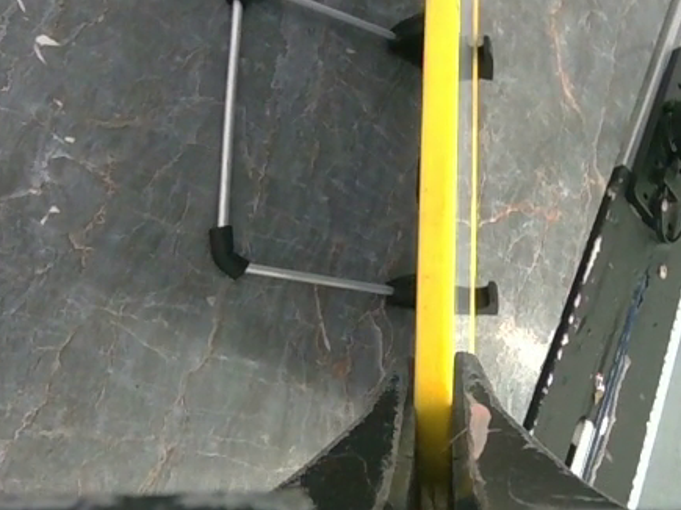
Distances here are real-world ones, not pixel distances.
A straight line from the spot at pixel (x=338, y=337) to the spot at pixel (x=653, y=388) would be 292 mm long.
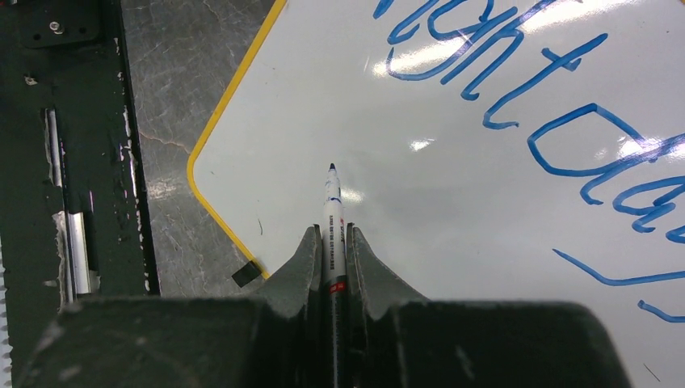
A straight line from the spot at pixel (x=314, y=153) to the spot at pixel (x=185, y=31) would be 217 mm long.
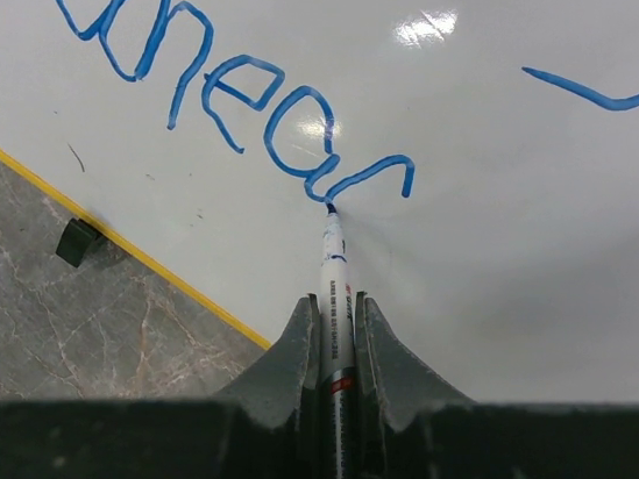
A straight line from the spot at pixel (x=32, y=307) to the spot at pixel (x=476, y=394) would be 232 mm long.
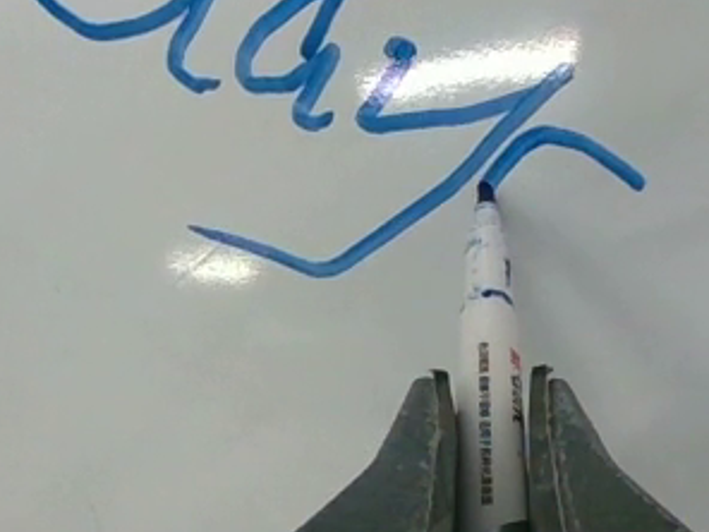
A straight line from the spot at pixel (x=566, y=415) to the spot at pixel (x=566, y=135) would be 78 mm long.
